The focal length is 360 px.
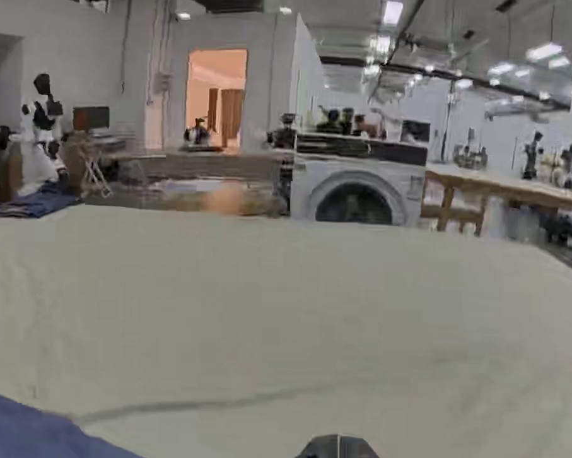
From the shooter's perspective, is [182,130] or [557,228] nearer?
[557,228]

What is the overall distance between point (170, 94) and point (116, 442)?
6.92 metres

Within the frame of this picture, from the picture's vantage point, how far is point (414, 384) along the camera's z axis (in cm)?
36.5

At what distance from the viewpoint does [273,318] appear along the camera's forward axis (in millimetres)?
512

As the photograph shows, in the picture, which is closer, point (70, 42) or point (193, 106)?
point (70, 42)

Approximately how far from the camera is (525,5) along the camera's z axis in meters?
5.75

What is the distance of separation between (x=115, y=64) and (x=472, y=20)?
284.25 inches

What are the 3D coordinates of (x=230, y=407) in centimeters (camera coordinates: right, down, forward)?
(-5.9, 17.4, 32.3)

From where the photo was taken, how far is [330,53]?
7.42 m

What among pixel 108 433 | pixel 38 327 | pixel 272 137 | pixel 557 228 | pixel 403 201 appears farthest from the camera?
pixel 557 228

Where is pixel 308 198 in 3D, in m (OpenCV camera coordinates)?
(0.098, -0.136, 1.578)

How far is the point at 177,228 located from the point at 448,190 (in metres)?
1.15

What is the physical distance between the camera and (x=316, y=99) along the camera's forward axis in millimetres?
7647

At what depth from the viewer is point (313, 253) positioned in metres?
0.81

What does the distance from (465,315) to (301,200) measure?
43.62 inches

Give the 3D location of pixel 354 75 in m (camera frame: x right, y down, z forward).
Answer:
(1.405, -3.446, 7.480)

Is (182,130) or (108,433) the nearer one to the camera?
(108,433)

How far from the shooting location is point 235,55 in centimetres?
611.6

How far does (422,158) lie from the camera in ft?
4.78

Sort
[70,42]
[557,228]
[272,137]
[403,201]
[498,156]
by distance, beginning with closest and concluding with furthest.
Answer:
[403,201]
[272,137]
[557,228]
[70,42]
[498,156]

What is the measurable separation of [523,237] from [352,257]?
4.08 metres

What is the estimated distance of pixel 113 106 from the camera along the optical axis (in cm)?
575.7

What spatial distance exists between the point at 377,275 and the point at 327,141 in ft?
3.05
